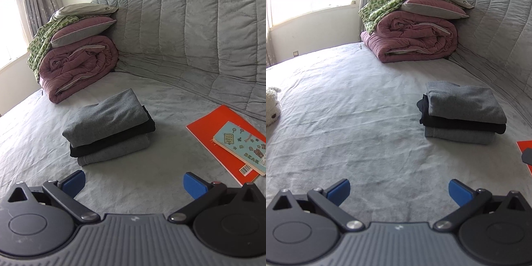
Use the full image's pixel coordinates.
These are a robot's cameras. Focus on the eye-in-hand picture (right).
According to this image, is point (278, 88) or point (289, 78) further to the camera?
point (289, 78)

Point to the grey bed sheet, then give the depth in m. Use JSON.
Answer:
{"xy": [360, 123], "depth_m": 0.417}

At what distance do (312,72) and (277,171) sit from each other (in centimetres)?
62.7

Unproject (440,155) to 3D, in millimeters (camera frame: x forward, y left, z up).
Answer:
(348, -99, -53)

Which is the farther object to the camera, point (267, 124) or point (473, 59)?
point (473, 59)

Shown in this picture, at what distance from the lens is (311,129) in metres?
0.396

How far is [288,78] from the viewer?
68.5 cm

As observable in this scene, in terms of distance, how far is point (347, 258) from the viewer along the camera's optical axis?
0.037 meters

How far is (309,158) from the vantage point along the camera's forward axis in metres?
0.325

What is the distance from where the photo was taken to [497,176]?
1.000 ft

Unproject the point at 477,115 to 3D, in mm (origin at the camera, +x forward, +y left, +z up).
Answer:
(327, -186, 44)

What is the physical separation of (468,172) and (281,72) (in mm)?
1215

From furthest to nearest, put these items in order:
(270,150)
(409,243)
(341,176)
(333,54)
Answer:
(333,54)
(270,150)
(341,176)
(409,243)

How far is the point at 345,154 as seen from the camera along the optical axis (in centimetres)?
33.8

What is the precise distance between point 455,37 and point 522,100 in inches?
22.61

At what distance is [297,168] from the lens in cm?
30.0

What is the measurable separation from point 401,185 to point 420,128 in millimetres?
172

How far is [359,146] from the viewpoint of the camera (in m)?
0.357
